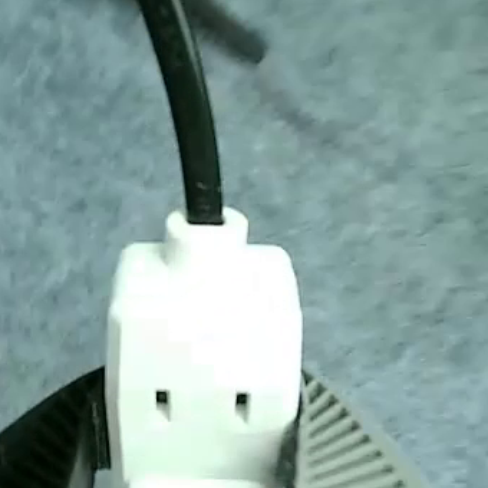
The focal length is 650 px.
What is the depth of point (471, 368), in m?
0.193
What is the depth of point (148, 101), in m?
0.159
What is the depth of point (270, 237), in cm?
17.5
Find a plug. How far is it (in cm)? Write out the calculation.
Pixel: (204, 317)
Edge pixels: (204, 226), (204, 478)
Span in the image = 478 - 226 = 252 px
True span ~ 4.4 cm
Depth = focal length * true span / span in the image = 650 * 4.4 / 252 = 11.3 cm
